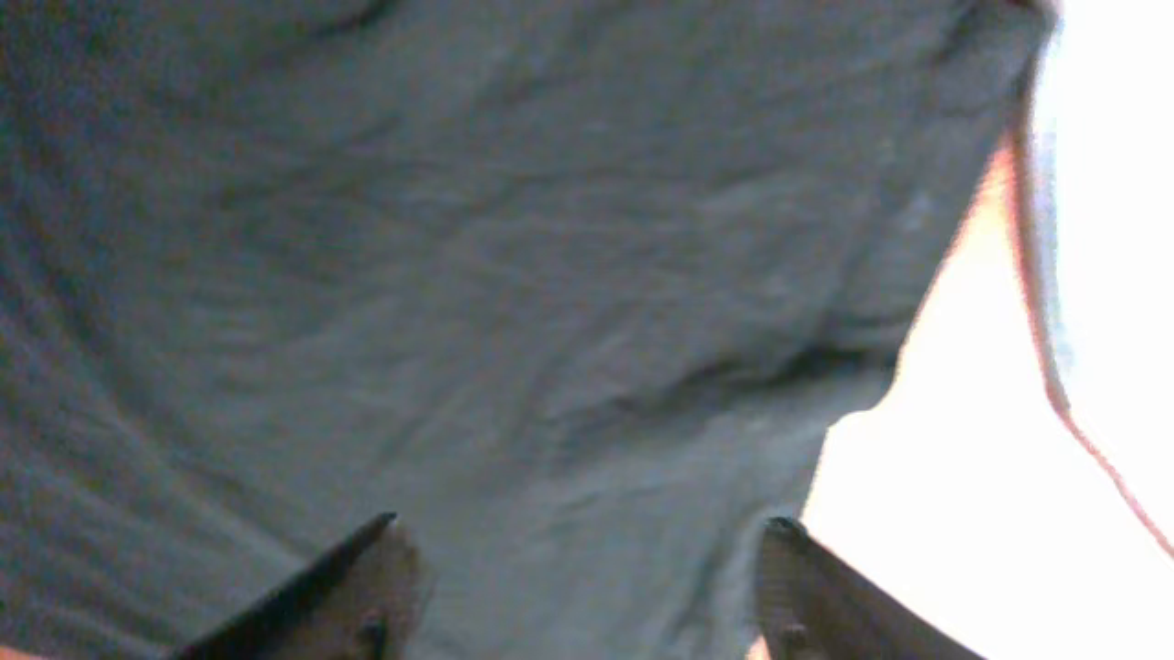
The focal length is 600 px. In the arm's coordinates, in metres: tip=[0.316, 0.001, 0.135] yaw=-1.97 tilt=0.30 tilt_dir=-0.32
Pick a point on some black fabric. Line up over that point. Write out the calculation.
Black fabric: pixel (470, 264)
Going straight down, the gripper lands at: (591, 368)
Error right in the picture ≈ -0.048 m
Error up in the picture ≈ 0.040 m
Picture right, in the arm's axes = (cos(yaw), sin(yaw)) = (cos(-1.97), sin(-1.97)) = (-0.389, -0.921)
Picture up, in the arm's axes = (-sin(yaw), cos(yaw)) = (0.921, -0.389)
Move = error right × picture right + error up × picture up = -0.048 × (-0.389, -0.921) + 0.040 × (0.921, -0.389) = (0.056, 0.029) m
Goal = tip + move = (0.316, 0.001) + (0.056, 0.029) = (0.372, 0.030) m
Length of the move = √(0.056² + 0.029²) = 0.063 m
Lined up before moving (within 0.02 m)? 0.063 ≥ 0.02, so no
